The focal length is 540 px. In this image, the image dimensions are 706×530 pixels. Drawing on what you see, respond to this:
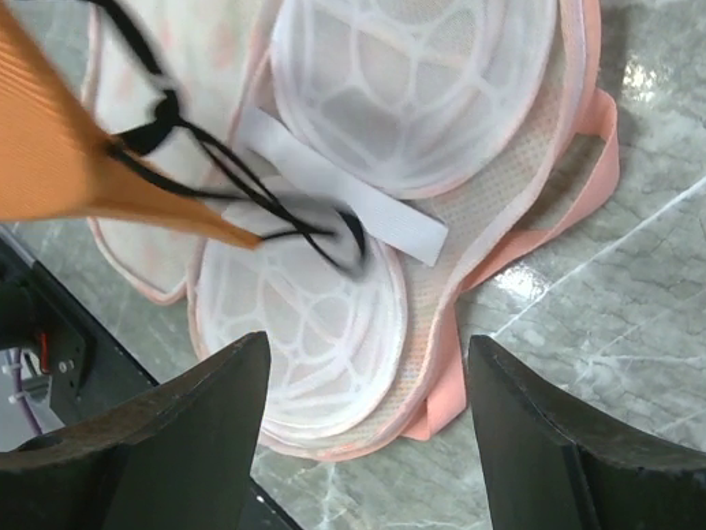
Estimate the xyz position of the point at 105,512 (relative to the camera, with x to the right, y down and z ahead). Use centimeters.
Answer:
(-3.0, 3.0, 6.6)

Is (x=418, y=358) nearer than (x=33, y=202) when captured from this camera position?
No

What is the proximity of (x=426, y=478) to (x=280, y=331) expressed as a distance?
0.397 ft

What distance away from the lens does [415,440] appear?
0.291 m

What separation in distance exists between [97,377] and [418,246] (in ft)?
1.171

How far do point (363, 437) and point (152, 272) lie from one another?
0.213 meters

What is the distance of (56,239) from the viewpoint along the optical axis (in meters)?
0.497

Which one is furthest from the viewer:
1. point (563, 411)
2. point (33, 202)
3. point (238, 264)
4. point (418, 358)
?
point (238, 264)

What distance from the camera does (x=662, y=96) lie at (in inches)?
7.93

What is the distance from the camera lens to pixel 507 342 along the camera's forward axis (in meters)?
0.252

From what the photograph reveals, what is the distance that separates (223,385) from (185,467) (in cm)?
2.2

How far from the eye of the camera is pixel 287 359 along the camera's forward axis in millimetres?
325

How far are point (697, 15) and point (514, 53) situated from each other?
6.7 centimetres

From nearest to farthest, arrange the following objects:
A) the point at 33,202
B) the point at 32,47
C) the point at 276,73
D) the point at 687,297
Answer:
the point at 32,47 → the point at 33,202 → the point at 687,297 → the point at 276,73

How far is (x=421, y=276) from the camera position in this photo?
0.860 ft

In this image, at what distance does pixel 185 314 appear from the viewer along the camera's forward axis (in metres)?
0.399

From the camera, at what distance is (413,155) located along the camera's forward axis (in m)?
0.255

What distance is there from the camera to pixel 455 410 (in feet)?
0.874

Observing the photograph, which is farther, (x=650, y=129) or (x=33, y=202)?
(x=650, y=129)

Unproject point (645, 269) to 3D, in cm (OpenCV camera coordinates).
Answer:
(12.0, 0.2, 21.3)

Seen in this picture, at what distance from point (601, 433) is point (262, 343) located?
0.297 ft

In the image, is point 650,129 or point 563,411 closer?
point 563,411

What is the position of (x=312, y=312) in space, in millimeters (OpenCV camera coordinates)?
(-24, 28, 315)
